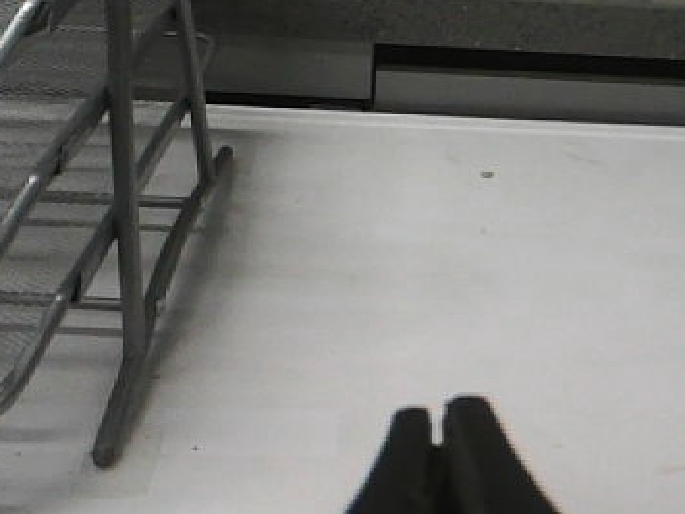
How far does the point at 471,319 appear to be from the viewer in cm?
50.1

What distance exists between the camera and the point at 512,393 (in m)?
0.453

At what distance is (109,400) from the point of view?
0.438m

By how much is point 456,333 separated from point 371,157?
0.199 metres

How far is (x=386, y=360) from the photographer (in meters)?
0.474

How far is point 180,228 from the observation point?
1.758 ft

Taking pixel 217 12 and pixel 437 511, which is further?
pixel 217 12

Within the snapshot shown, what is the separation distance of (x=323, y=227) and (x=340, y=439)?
180 mm

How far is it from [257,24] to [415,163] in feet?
0.502

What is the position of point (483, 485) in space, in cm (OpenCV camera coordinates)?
(1.3, 2.2, 9.0)

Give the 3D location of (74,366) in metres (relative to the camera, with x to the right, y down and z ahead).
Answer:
(-0.127, 0.052, 0.473)

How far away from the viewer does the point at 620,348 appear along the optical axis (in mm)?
479

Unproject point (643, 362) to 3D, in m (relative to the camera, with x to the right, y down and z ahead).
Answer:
(0.151, 0.053, 0.470)

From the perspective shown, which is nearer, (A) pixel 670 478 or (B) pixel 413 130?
(A) pixel 670 478

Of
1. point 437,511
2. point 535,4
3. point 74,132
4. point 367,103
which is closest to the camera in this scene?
point 437,511

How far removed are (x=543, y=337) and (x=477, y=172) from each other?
0.180m

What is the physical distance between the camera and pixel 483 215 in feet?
1.936

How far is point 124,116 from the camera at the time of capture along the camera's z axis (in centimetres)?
41.5

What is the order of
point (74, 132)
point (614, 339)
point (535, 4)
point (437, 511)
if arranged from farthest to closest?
point (535, 4)
point (614, 339)
point (74, 132)
point (437, 511)

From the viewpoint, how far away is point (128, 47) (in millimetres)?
408

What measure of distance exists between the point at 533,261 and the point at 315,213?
0.455ft

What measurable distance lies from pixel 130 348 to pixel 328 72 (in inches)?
12.93

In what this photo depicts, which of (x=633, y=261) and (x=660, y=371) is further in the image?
(x=633, y=261)
